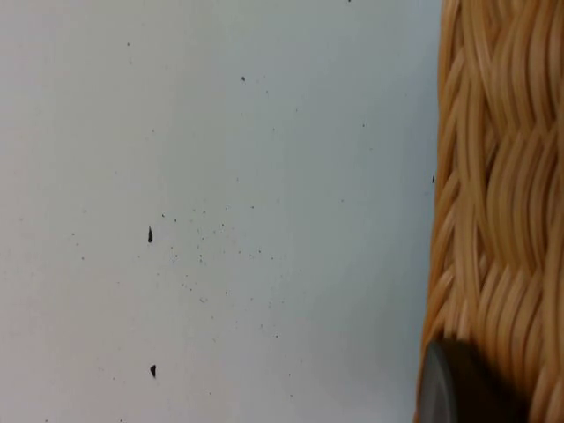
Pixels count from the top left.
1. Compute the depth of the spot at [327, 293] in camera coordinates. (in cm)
26 centimetres.
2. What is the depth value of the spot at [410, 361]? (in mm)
301 millimetres.
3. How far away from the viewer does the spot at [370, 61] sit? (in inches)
11 inches.
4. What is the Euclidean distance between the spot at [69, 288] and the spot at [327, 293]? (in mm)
117 millimetres.
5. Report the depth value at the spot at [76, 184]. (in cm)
20 centimetres.
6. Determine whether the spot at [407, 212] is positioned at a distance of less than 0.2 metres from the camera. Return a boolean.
False
